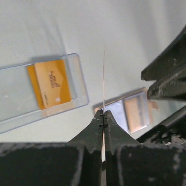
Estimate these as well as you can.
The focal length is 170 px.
[request] Please report how much more distance separates the camera from the open card holder near x=132, y=112 than from the spot at pixel x=17, y=104. A rough figure will do.
[reply] It's 110 mm farther away.
[request] What's the depth to the spot at pixel x=161, y=121? A rough figure will do.
[reply] The spot at pixel x=161, y=121 sits about 474 mm away.
[request] Would you say the spot at pixel x=141, y=110 sits under 290 mm away from the camera?
[reply] No
[request] Which is nearer to the camera, would you say: the spot at pixel x=150, y=109 or the spot at pixel x=13, y=136?
[reply] The spot at pixel x=13, y=136 is closest.
[request] How much distance separates the camera from the spot at pixel x=46, y=46? A rough figure will do.
[reply] Depth: 326 mm.
[request] Depth reading at the spot at pixel x=72, y=52? A rough figure will do.
[reply] Depth: 347 mm.
[request] How far apart, point to point, are the spot at pixel x=150, y=109 and the open card holder near x=132, y=112? A rough figure will do.
[reply] Estimated: 62 mm.
[request] Straight-line distance, the spot at pixel x=161, y=121 to the spot at pixel x=46, y=46? A rough figure will do.
[reply] About 366 mm.
